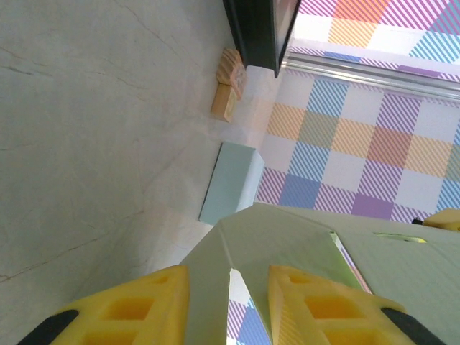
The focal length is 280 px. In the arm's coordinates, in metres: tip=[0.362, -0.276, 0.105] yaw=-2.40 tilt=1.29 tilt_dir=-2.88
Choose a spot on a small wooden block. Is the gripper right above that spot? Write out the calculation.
Small wooden block: pixel (224, 102)
Where the gripper would land: (21, 211)
Error right in the image ≈ 0.184 m
Error up in the image ≈ -0.080 m (measured in the arm's xy plane; from this camera angle, the point appears above the landing spot)
Image right, in the arm's axes = (cos(yaw), sin(yaw)) = (cos(-2.40), sin(-2.40)) = (-0.737, -0.675)
Image up, in the arm's axes = (-sin(yaw), cos(yaw)) = (0.675, -0.737)
Move = error right × image right + error up × image up = 0.184 × (-0.737, -0.675) + (-0.080) × (0.675, -0.737) = (-0.190, -0.065) m
New position = tip + move = (0.362, -0.276) + (-0.190, -0.065) = (0.172, -0.341) m
Length of the move = √((-0.190)² + (-0.065)²) = 0.201 m
Lined up (within 0.02 m)? 0.201 ≥ 0.02, so no
